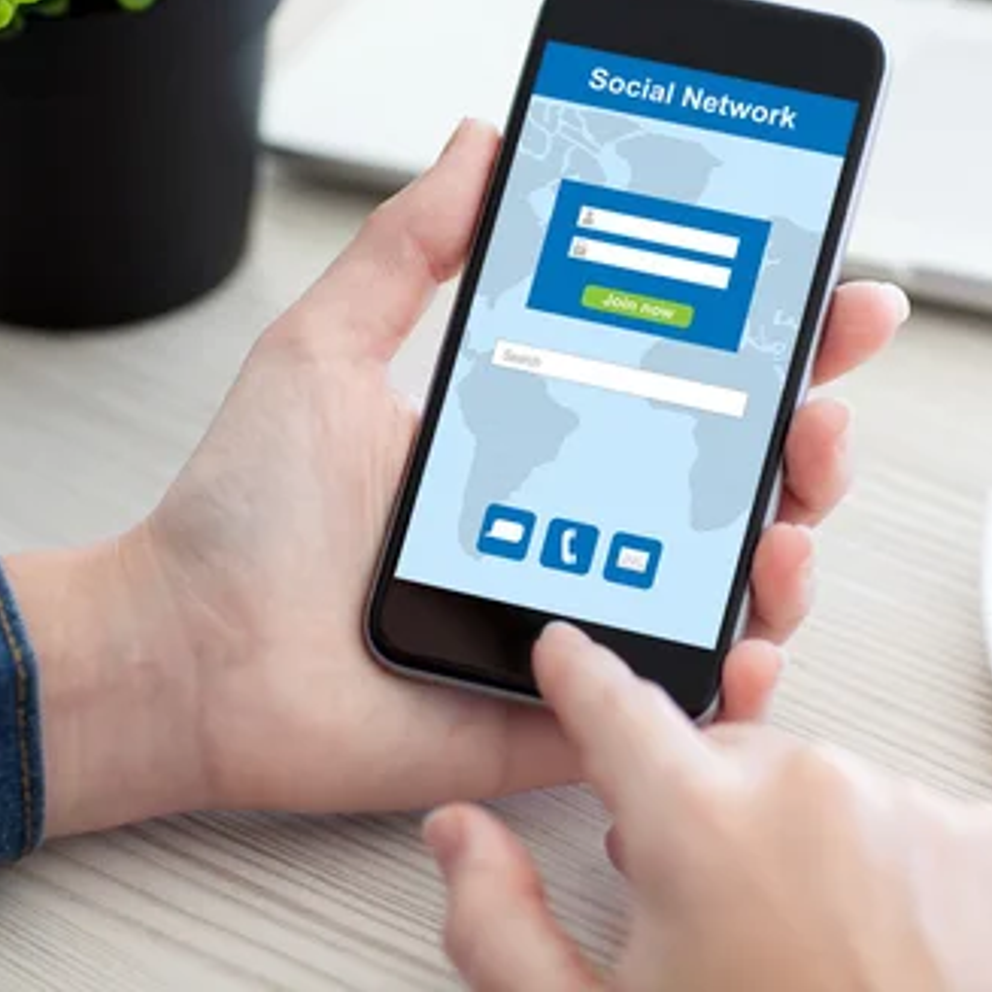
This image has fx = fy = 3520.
What is the longest dimension of the smartphone? A rough figure will do.

around 5 inches

Could a parallel gripper set to 2 inches close around the smartphone? Reply YES or NO.

NO

What's the camera's distance to the smartphone? A rough figure will do.

around 26 inches

